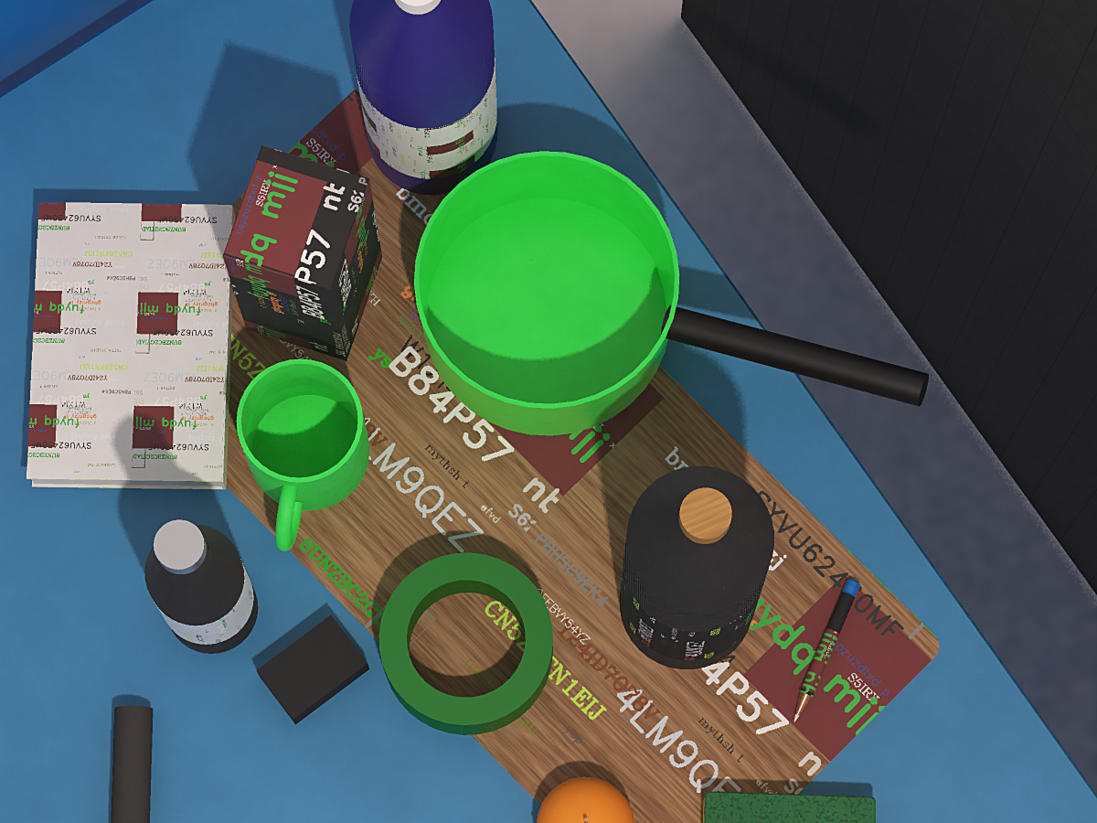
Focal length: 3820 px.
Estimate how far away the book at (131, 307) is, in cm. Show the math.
Real span ≈ 19.0 cm
Opposite edges: (126, 488), (135, 203)
Apparent span = √((135 − 126)² + (488 − 203)²) = 285 px
Distance = focal length × real span ÷ apparent span = 3820 × 19.0 ÷ 285 = 254.7 cm
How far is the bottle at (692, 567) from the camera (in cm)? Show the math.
Real span ≈ 8.4 cm
Opposite edges: (623, 556), (764, 579)
Apparent span = √((764 − 623)² + (579 − 556)²) = 143 px
Distance = focal length × real span ÷ apparent span = 3820 × 8.4 ÷ 143 = 224.4 cm
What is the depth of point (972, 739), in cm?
247.5
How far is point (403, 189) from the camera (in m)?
2.554
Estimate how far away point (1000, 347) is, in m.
3.171
